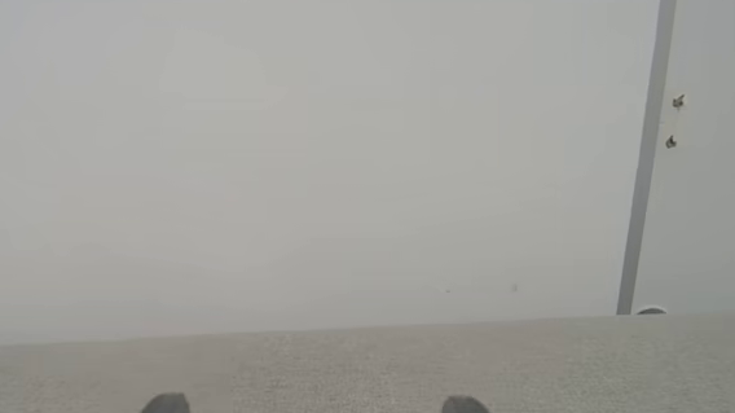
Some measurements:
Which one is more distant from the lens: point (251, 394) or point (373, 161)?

Point (373, 161)

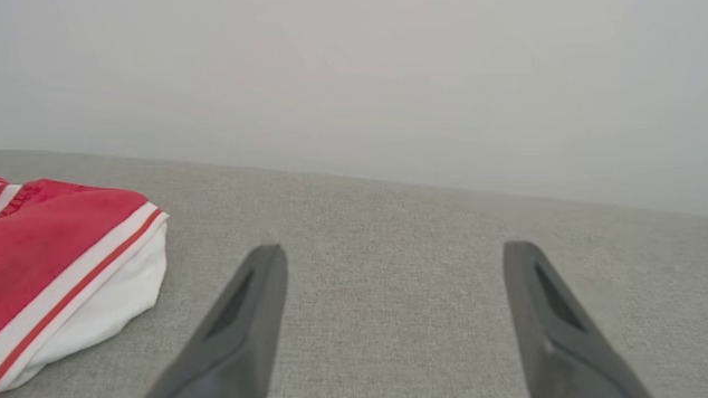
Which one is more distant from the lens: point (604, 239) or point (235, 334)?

Point (604, 239)

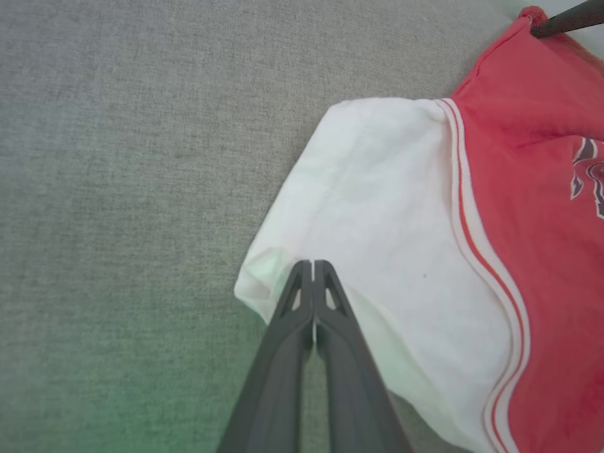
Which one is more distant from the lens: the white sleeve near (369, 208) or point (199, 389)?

The white sleeve near (369, 208)

